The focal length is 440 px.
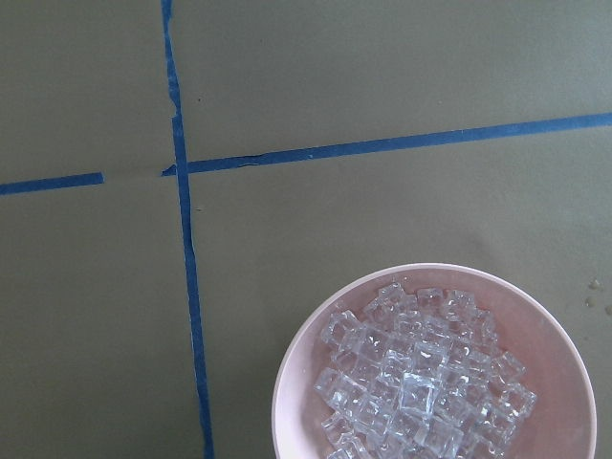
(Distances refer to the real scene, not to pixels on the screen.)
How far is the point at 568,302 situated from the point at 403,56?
24.9 cm

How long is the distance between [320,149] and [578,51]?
0.750 ft

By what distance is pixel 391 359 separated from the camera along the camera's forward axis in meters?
0.33

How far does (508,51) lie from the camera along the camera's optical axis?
14.59 inches

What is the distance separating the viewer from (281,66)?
15.11 inches

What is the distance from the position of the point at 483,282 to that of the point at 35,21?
1.441 feet

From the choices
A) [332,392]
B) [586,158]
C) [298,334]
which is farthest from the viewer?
[586,158]

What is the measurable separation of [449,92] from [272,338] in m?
0.26

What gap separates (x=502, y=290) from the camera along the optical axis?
0.928 feet

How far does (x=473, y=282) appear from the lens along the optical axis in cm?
29.6

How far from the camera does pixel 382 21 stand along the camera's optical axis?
37.8cm

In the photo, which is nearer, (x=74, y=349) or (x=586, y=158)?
(x=586, y=158)

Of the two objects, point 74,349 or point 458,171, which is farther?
point 74,349

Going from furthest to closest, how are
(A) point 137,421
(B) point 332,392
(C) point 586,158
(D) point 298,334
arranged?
(A) point 137,421 > (C) point 586,158 > (B) point 332,392 > (D) point 298,334

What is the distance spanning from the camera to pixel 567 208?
368 millimetres

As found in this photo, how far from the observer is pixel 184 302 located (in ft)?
1.28

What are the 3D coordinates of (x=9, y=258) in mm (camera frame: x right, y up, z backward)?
(-272, -28, -402)

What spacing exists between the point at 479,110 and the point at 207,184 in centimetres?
24.2

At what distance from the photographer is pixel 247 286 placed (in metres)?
0.39

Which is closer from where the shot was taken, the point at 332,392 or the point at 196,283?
the point at 332,392

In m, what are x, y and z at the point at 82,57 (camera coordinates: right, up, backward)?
(-0.202, 0.153, -0.396)

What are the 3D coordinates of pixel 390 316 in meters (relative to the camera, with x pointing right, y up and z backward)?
(0.064, -0.068, -0.339)

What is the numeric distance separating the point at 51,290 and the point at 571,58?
19.44 inches
